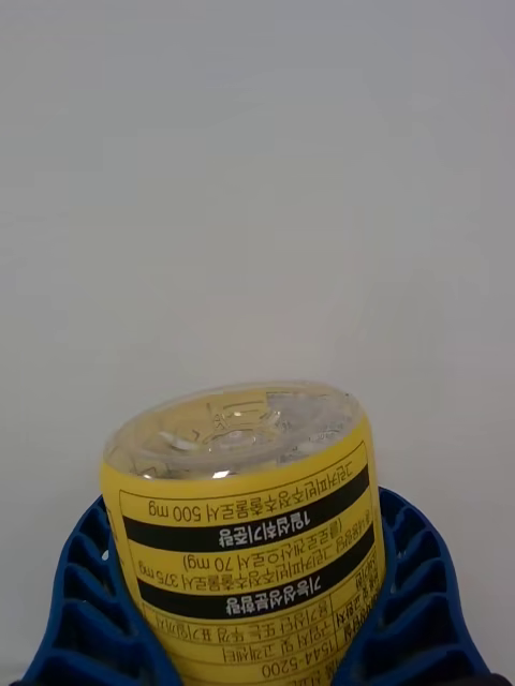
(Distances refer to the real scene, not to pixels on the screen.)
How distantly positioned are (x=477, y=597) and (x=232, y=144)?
9.98 inches

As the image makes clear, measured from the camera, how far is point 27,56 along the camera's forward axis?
0.673 feet

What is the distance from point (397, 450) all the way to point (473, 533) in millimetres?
56

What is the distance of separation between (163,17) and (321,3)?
0.241ft

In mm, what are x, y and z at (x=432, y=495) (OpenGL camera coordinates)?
(88, -74, -205)

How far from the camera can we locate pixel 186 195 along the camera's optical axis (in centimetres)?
19.9

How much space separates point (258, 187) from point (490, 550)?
0.208 meters

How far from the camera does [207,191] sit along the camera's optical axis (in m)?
0.196

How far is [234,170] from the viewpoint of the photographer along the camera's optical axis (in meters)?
0.193

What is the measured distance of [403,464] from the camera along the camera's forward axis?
205 millimetres

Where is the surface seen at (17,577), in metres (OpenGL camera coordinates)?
(-0.158, -0.155, -0.280)

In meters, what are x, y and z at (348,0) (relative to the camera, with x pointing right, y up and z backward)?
(0.042, 0.154, -0.185)

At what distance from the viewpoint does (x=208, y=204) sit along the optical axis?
19.7cm

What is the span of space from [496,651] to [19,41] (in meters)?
0.389

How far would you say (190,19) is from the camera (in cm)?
19.6

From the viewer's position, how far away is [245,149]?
0.631 feet

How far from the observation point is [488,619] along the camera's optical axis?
0.212 m
